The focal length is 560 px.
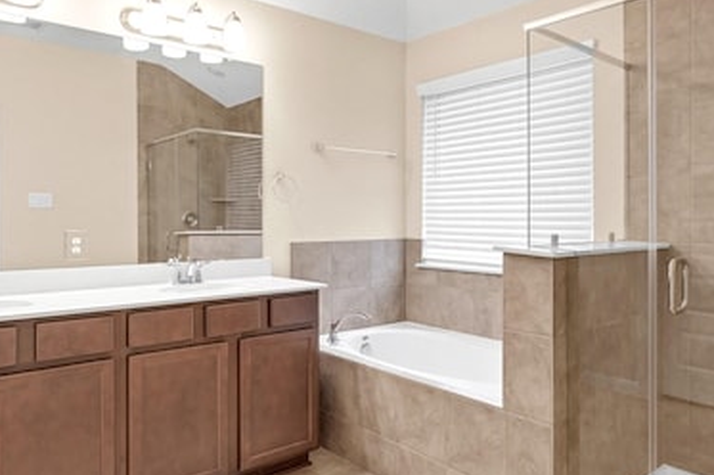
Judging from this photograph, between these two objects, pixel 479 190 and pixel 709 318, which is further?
pixel 479 190

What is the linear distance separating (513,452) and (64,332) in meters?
1.73

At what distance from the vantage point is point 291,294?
108 inches

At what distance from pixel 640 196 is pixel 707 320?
63 cm

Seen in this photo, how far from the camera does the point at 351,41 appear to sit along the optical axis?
3646 millimetres

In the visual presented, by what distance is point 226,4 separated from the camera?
3103 mm

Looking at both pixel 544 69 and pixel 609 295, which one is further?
pixel 544 69

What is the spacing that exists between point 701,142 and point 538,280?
38.2 inches

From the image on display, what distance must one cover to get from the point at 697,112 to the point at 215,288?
2.27 meters

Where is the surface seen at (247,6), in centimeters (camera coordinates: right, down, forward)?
(-62, -132, 318)

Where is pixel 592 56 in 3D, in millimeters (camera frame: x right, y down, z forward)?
(1199, -922, 2801)

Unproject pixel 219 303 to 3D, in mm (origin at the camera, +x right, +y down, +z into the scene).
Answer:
(-606, 289, 2491)

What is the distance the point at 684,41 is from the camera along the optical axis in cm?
230

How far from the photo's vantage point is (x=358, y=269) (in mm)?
3684

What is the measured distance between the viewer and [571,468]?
207cm

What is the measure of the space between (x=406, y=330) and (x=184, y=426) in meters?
1.65

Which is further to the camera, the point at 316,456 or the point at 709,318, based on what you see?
the point at 316,456

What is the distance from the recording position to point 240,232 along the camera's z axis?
3160mm

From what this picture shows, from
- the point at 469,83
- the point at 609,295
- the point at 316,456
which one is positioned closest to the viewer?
the point at 609,295

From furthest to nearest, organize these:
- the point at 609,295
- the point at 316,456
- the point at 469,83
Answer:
the point at 469,83 → the point at 316,456 → the point at 609,295

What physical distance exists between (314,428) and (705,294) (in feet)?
6.19

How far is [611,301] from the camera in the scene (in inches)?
86.9

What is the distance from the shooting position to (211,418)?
2456mm
